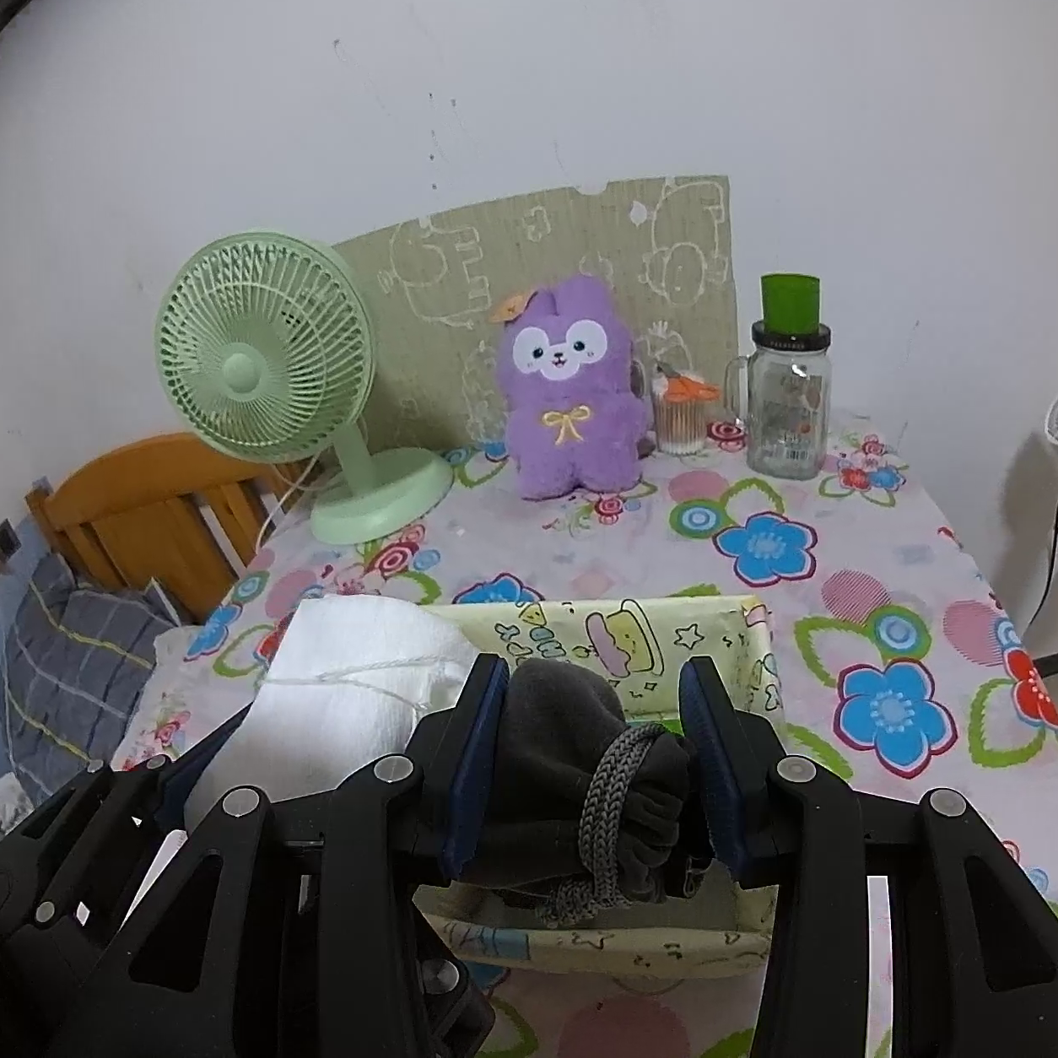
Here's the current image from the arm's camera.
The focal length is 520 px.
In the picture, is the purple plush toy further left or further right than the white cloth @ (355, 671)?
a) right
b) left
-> a
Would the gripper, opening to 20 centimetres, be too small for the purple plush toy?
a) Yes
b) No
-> b
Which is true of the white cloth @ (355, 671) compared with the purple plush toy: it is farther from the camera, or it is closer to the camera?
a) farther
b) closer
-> b
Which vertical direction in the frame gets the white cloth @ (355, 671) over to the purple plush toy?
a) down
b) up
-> b
